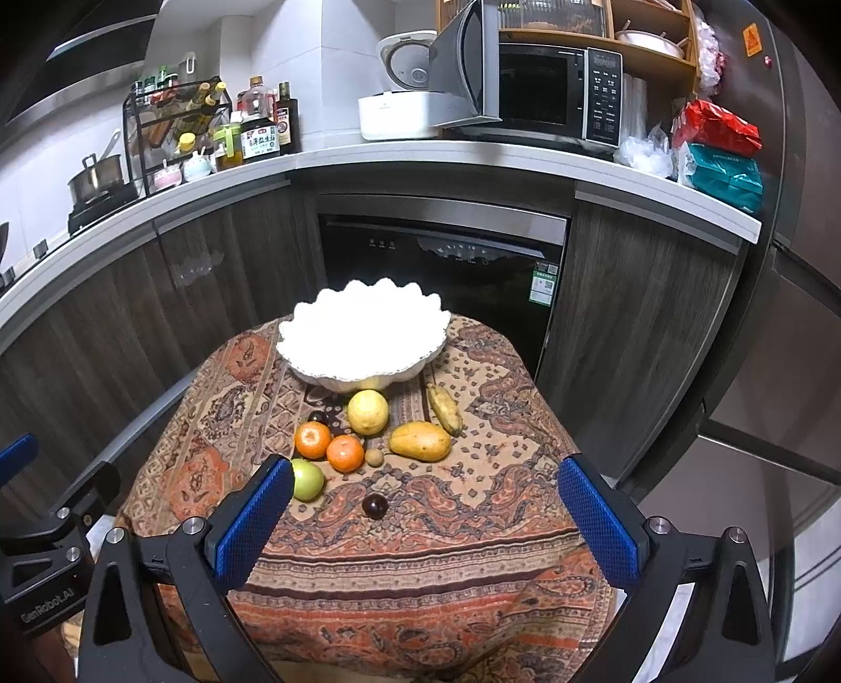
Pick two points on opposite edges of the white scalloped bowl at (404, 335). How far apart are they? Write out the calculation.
True size ≈ 27.6 cm
Opposite edges: (278, 342), (446, 329)
Size in the image = √((446 - 278)² + (342 - 329)²) = 169 px
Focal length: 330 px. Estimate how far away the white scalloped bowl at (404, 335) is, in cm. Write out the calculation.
Distance = focal length · true size / size in the image = 330 · 27.6 / 169 = 53.9 cm
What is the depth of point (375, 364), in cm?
52.7
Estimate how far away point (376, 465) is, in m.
0.380
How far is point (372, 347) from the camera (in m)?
0.564
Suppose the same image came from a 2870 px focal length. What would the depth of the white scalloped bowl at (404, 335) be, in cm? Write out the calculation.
Distance = focal length · true size / size in the image = 2870 · 27.6 / 169 = 468.7 cm
